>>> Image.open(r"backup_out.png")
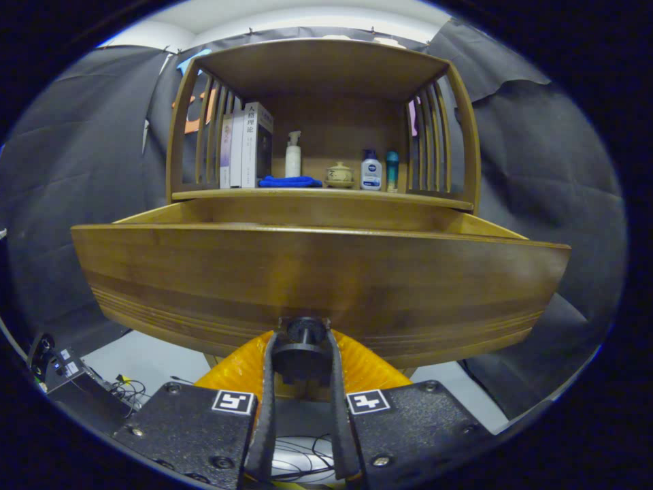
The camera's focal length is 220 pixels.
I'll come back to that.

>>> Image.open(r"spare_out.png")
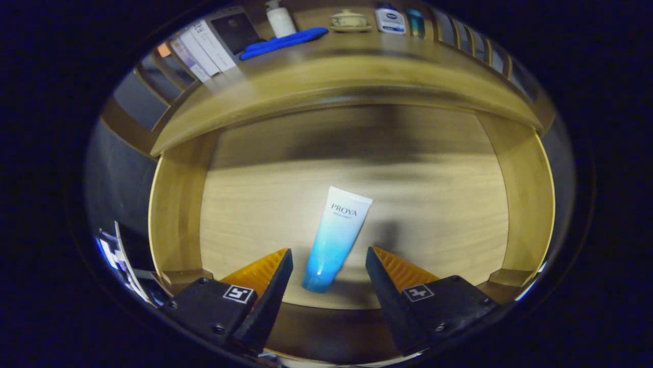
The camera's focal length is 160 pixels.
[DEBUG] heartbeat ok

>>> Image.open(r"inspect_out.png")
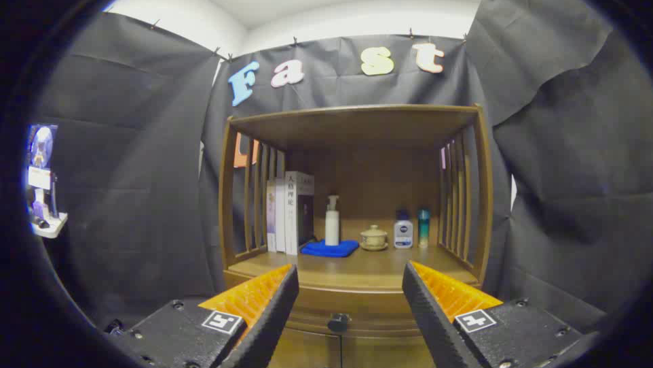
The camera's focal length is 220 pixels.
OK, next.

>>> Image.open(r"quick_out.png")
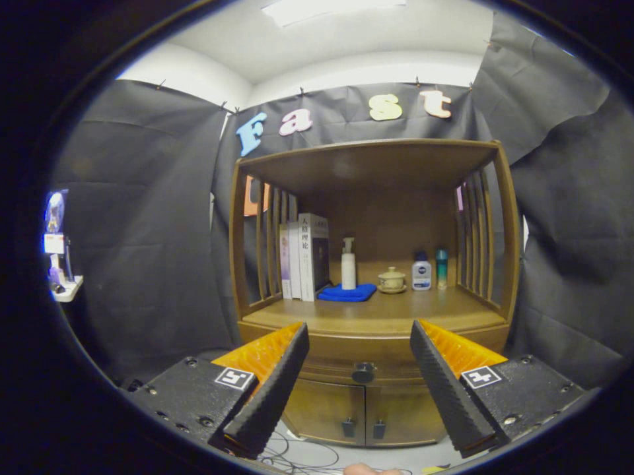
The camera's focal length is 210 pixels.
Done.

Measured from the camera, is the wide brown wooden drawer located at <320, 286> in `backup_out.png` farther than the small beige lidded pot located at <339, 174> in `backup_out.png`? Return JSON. {"result": false}
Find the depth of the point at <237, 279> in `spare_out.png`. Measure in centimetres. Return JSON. {"result_cm": 7.7}
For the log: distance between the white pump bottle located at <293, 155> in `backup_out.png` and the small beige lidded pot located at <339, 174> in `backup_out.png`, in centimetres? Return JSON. {"result_cm": 15.0}
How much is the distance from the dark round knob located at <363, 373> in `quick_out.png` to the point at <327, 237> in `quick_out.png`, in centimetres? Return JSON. {"result_cm": 50.4}
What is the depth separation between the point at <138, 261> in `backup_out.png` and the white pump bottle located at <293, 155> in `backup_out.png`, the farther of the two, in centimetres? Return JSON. {"result_cm": 45.0}
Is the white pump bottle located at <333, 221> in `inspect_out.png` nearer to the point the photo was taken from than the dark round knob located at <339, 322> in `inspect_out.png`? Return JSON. {"result": false}
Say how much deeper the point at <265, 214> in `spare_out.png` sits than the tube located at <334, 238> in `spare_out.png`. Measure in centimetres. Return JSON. {"result_cm": 3.2}
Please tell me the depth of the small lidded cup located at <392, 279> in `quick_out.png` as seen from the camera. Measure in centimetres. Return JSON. {"result_cm": 57.7}
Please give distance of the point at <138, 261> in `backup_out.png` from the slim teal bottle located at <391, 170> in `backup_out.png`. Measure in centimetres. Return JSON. {"result_cm": 66.9}
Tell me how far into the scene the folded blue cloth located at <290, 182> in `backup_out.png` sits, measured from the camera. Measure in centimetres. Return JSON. {"result_cm": 51.3}
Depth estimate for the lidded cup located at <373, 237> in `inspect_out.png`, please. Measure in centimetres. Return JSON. {"result_cm": 63.4}
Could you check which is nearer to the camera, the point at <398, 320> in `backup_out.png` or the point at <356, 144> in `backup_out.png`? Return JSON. {"result": "point at <398, 320> in `backup_out.png`"}
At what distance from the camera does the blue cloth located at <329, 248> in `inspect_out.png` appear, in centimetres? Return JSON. {"result_cm": 60.4}
